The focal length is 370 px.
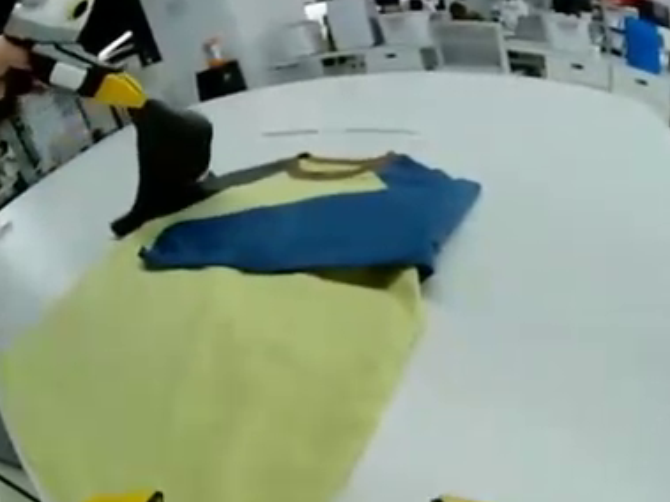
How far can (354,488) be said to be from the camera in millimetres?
129

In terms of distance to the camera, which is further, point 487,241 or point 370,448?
point 487,241

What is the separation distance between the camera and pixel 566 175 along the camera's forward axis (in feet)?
1.075

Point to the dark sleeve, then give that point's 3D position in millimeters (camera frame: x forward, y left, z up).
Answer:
(168,163), at (357, 168, 97)

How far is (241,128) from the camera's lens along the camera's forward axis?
0.758 m

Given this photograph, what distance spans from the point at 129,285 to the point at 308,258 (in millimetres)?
172

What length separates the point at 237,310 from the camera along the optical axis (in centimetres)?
24.1

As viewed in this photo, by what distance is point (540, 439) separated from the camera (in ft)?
0.427

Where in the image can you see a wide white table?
(619, 260)

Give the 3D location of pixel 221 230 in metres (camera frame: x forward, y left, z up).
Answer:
(0.342, 0.105, 0.021)

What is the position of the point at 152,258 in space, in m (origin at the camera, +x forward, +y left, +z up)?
(0.330, 0.173, -0.003)

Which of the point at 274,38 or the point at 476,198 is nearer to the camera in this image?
the point at 476,198

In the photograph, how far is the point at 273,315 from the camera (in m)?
0.229

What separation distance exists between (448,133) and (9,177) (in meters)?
5.491

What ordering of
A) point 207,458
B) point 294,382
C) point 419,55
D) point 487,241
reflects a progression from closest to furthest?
point 207,458 → point 294,382 → point 487,241 → point 419,55

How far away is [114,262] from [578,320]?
41.7 cm

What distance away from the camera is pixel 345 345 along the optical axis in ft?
0.646

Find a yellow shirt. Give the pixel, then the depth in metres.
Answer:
(230, 366), 0.200 metres

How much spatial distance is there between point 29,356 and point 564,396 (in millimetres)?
403

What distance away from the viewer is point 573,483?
109 millimetres
